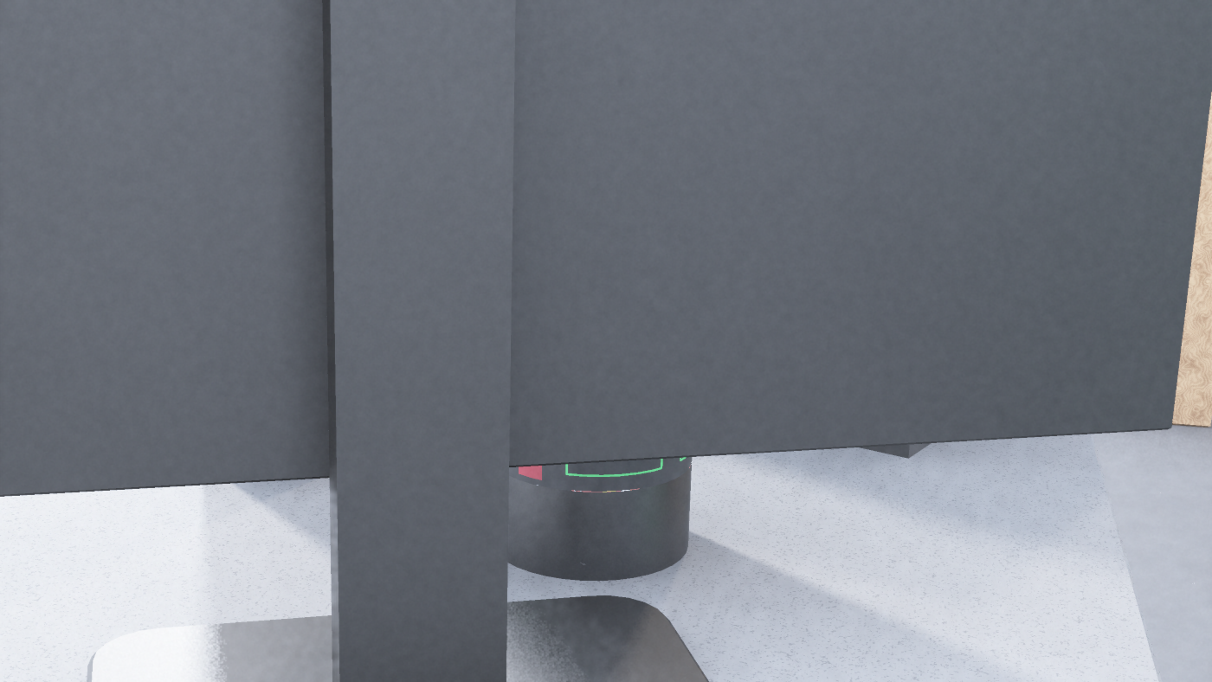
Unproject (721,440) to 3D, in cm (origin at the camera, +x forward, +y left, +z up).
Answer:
(63.4, -4.0, -3.4)

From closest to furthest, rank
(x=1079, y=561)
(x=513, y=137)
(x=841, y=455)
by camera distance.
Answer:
(x=513, y=137), (x=1079, y=561), (x=841, y=455)

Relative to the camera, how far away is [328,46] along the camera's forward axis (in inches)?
21.49

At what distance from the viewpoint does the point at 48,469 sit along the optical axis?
581 millimetres

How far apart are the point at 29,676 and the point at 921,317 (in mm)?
350

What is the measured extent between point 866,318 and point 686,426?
73 mm

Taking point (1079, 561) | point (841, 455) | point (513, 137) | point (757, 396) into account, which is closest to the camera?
point (513, 137)

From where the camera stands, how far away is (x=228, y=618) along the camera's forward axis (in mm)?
730

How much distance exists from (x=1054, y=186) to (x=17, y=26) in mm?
345

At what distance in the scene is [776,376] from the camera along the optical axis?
2.075 ft

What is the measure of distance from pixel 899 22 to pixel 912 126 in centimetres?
3.6

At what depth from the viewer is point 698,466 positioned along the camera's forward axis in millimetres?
914

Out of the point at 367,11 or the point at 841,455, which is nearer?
the point at 367,11

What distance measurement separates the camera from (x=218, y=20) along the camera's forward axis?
555 mm

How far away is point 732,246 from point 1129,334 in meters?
0.156

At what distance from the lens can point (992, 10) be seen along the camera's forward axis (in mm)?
614

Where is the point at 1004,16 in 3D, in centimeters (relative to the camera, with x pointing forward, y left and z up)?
(61.6, -13.4, 10.9)

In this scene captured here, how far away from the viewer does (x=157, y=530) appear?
815 millimetres

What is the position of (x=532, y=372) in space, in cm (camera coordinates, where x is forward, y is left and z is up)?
(61.1, 2.4, -1.1)

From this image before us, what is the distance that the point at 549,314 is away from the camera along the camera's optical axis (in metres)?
0.606

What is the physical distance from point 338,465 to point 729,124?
168 millimetres

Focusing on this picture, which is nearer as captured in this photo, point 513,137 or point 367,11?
point 367,11
